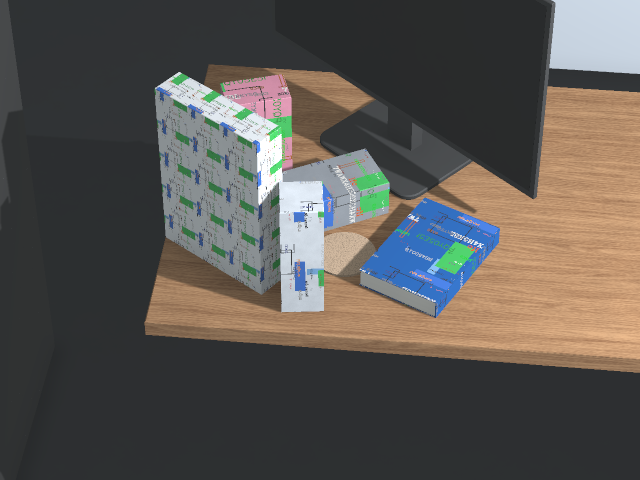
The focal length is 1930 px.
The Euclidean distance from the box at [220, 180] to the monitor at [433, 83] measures 1.3 feet.
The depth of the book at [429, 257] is 9.7 feet.
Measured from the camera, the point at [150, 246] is 13.5 feet away.
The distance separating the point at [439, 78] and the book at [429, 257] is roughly 0.9 feet.
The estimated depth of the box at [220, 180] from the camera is 9.3 feet.
